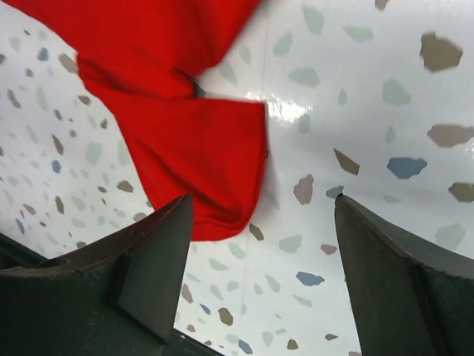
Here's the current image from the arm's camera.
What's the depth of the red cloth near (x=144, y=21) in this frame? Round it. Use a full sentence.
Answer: The z-distance from the camera to the red cloth is 18 centimetres.
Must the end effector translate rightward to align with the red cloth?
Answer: no
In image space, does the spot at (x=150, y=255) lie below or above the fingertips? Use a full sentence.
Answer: In the shot, the spot at (x=150, y=255) is below the fingertips.
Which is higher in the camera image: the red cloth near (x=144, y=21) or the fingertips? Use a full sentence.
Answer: In the camera image, the red cloth near (x=144, y=21) appears higher than the fingertips.
